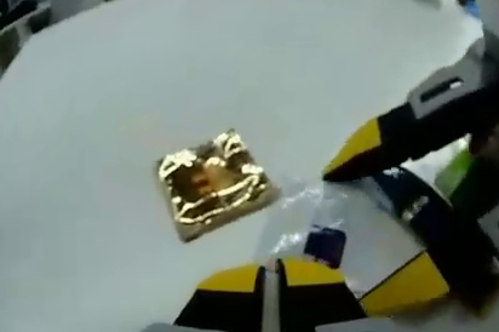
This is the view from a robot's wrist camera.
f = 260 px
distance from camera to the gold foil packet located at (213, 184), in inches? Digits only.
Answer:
6.3
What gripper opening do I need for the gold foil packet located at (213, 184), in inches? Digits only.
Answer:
2.4
